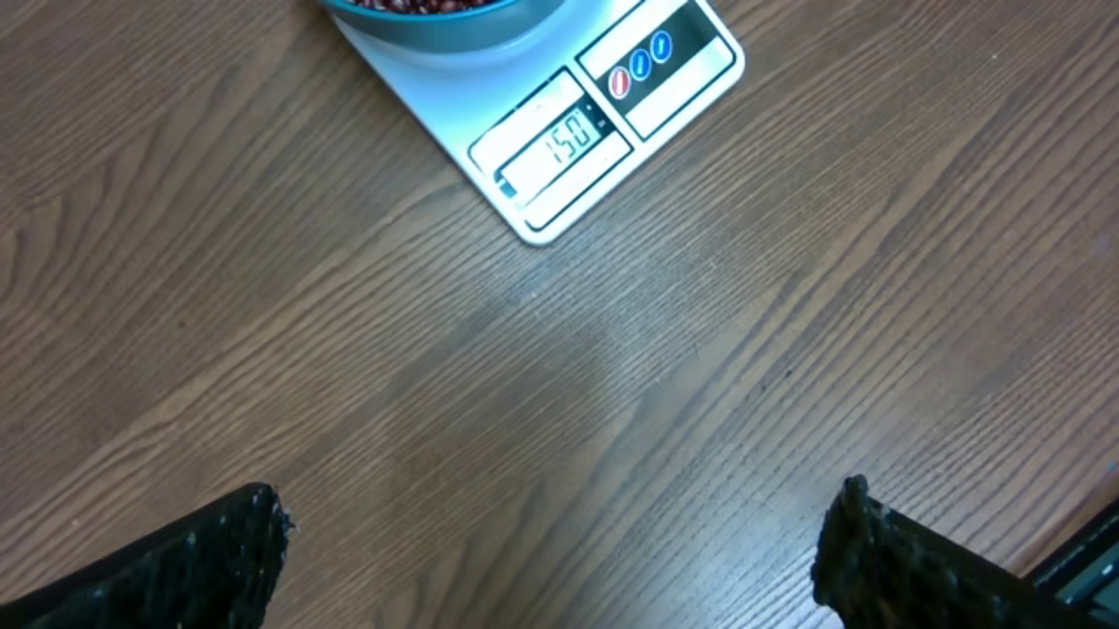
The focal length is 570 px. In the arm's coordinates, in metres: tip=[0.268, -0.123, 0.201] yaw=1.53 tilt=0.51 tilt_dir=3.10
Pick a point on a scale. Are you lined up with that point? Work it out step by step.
Scale: at (595, 121)
Going straight down, the gripper lands at: (558, 399)
Gap right in the image: about 0.017 m
Gap up in the image: about 0.144 m
Image right, in the arm's axes = (cos(yaw), sin(yaw)) = (cos(1.53), sin(1.53)) = (0.041, 0.999)
Image up, in the arm's axes = (-sin(yaw), cos(yaw)) = (-0.999, 0.041)
Move = gap right * image right + gap up * image up = 0.017 * (0.041, 0.999) + 0.144 * (-0.999, 0.041) = (-0.143, 0.023) m
Goal = tip + move = (0.268, -0.123) + (-0.143, 0.023) = (0.125, -0.100) m
Distance to move = sqrt((-0.143)^2 + 0.023^2) = 0.145 m
Lined up (within 0.02 m)? 0.145 >= 0.02, so no
